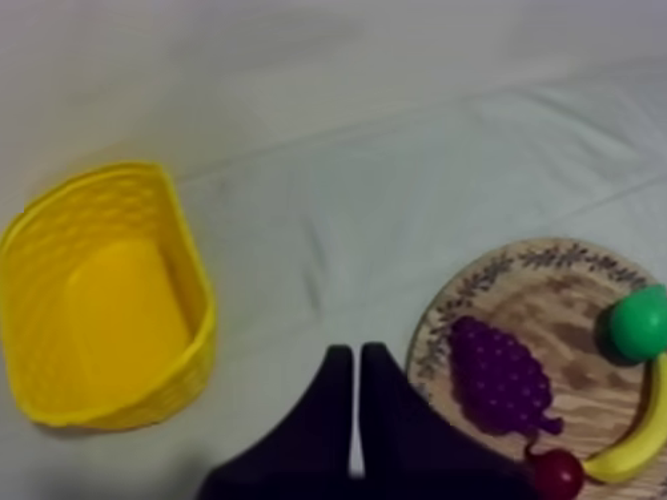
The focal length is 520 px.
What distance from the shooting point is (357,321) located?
495mm

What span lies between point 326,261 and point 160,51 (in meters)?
0.270

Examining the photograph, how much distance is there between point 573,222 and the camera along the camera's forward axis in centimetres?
54.3

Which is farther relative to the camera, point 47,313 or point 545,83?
point 545,83

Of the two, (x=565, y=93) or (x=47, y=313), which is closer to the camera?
(x=47, y=313)

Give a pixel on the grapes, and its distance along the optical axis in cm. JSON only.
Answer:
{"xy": [502, 379], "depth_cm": 41.1}

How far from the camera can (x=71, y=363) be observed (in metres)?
0.459

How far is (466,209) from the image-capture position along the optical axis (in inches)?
21.83

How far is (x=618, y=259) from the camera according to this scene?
50.4 cm

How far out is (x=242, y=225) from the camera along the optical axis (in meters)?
0.553

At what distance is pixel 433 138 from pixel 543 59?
0.211 m

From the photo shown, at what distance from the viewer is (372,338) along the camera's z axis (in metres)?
0.487

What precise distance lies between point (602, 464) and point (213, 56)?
53.8 cm

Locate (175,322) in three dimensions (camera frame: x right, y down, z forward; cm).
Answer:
(-15.8, 7.2, 49.3)

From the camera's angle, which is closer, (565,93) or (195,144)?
(195,144)

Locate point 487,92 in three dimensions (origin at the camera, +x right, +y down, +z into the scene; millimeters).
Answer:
(206, -212, 646)

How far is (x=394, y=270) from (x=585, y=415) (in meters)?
0.242

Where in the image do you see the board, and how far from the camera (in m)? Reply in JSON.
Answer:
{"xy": [482, 273], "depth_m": 0.504}

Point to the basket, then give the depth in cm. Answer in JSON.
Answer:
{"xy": [96, 319], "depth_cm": 49.5}

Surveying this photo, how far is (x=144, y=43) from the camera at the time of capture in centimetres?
43.8
